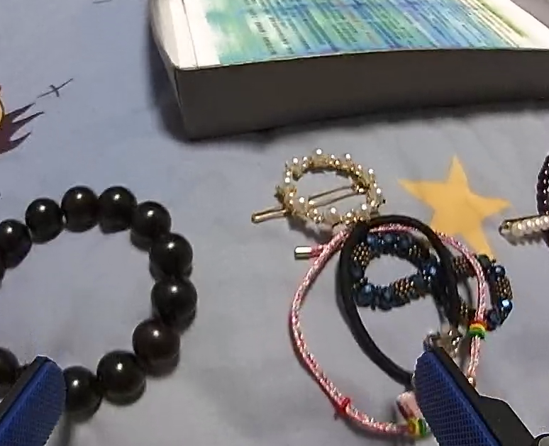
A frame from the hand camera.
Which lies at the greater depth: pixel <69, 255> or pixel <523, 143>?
pixel <523, 143>

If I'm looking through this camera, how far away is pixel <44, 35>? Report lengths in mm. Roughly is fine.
approximately 246 mm

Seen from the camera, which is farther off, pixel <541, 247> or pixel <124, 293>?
pixel <541, 247>

